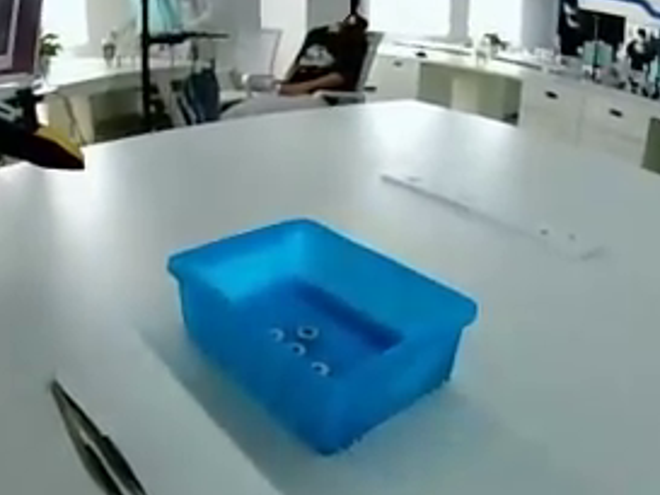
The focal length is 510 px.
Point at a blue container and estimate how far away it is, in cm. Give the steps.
Position in the image: (337, 336)
Opposite edges: (170, 264), (426, 391)
Span in the image = √((426 − 170)² + (391 − 264)²) = 286 px
Real span ≈ 17.5 cm
Depth = focal length × real span / span in the image = 510 × 17.5 / 286 = 31.2 cm
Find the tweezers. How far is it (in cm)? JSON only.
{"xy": [100, 455], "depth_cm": 25.1}
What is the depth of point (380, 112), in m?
1.098
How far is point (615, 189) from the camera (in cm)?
68.6
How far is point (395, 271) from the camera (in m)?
0.327
